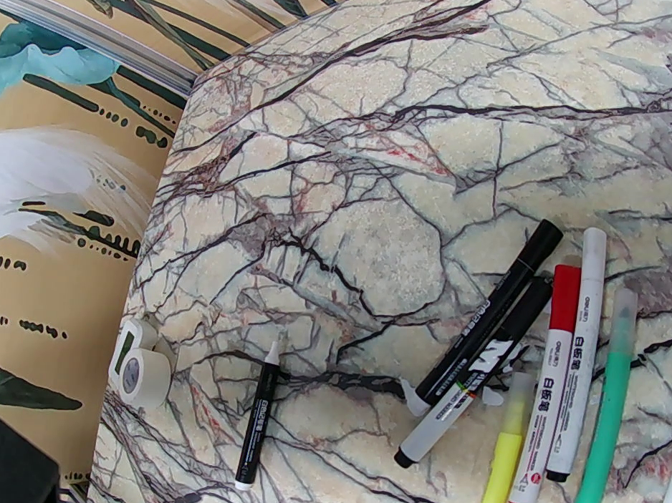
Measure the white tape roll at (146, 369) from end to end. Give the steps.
Real size ≈ 6.5 cm
Edge pixels: (140, 406), (149, 350)
Size in pixels = √((149 − 140)² + (406 − 350)²) = 57 px
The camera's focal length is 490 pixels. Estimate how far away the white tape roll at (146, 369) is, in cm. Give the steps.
Distance from the camera = focal length × real size / size in pixels = 490 × 6.5 / 57 = 55.9 cm
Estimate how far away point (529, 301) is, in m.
0.26
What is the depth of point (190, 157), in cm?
64.5
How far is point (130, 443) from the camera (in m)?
0.57
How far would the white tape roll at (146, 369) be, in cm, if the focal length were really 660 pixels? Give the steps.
Distance from the camera = focal length × real size / size in pixels = 660 × 6.5 / 57 = 75.3 cm
